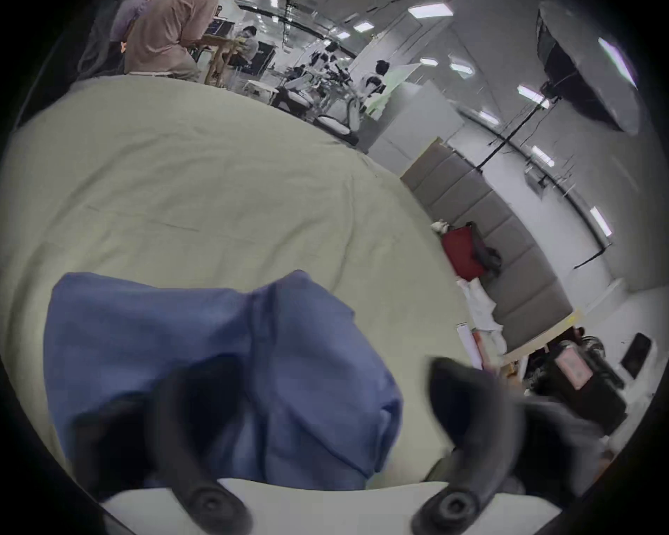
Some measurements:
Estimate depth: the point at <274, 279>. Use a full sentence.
Looking through the camera, the point at <274, 279> is about 19.3 centimetres away.
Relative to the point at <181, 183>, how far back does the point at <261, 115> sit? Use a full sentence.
The distance from the camera to the point at <261, 115> minus the distance to the point at <181, 183> comes out to 30.8 centimetres.
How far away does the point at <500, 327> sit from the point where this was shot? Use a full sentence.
The distance from the camera to the point at <500, 327> is 56.5 centimetres.
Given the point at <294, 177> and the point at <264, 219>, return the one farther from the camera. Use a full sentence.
Of the pair the point at <294, 177> and the point at <264, 219>, the one farther out is the point at <294, 177>.
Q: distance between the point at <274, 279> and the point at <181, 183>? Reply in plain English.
Straight-line distance, the point at <274, 279> to the point at <181, 183>: 16.8 centimetres.
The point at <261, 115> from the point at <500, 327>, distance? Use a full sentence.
The straight-line distance between the point at <261, 115> and the point at <500, 327> is 111.5 centimetres.
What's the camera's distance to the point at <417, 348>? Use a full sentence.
Measured from the camera, the point at <417, 348> is 27.0 centimetres away.
